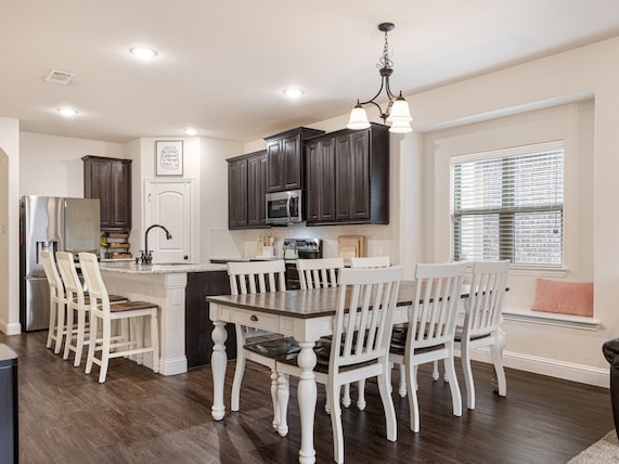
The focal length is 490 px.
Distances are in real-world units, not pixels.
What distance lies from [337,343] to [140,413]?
1604 mm

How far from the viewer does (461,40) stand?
3.71 m

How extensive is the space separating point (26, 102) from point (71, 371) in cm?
302

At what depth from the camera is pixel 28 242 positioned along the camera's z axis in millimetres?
6082

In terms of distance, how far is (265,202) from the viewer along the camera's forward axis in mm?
6677

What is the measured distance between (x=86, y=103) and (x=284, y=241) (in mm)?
2947

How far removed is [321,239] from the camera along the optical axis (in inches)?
248

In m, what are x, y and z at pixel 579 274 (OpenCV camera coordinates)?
(2.32, 0.37, 4.17)

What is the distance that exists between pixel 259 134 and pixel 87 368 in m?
4.11

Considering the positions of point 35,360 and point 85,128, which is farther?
point 85,128

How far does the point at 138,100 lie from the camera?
5340 millimetres

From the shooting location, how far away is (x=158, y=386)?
3.87 meters

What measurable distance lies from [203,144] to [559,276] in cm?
515

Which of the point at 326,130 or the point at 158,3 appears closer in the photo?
the point at 158,3

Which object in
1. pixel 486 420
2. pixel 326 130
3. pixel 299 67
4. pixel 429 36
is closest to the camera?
pixel 486 420

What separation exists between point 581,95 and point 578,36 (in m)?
0.51

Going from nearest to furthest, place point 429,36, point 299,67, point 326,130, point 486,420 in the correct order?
point 486,420
point 429,36
point 299,67
point 326,130

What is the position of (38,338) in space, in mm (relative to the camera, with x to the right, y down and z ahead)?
(-3175, 1251, 5777)

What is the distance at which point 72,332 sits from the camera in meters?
4.92

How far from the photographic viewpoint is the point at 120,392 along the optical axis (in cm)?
371

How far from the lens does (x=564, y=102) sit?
415 centimetres

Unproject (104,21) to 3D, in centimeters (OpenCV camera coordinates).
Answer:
(-141, -146, 340)

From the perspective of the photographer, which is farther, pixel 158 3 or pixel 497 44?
pixel 497 44
